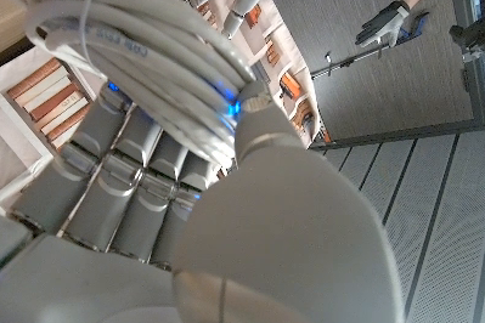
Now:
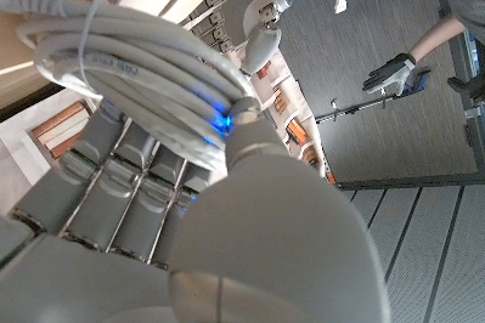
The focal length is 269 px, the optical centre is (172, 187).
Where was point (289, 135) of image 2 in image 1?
[283, 89]
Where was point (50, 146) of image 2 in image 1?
[29, 108]
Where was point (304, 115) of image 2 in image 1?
[298, 67]
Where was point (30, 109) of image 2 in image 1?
[3, 69]
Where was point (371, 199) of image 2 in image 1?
[365, 155]
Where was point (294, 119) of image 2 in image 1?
[288, 72]
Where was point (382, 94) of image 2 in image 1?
[378, 43]
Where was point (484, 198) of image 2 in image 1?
[479, 145]
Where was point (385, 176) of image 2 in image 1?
[381, 130]
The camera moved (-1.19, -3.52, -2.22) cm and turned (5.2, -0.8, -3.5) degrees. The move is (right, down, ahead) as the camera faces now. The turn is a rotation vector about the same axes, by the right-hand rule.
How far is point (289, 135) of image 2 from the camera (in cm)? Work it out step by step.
Match in image 1: (283, 89)
Lens distortion: small, but non-square pixels can throw off triangulation
Depth ≈ 110.5 cm
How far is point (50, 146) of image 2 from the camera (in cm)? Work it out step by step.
Match in image 1: (29, 108)
Lens distortion: small, but non-square pixels can throw off triangulation
Depth ≈ 62.9 cm
